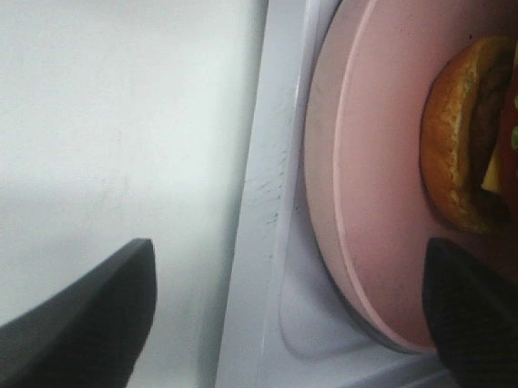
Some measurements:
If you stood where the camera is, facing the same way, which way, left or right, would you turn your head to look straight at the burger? right
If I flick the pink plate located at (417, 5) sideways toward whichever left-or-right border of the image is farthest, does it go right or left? left
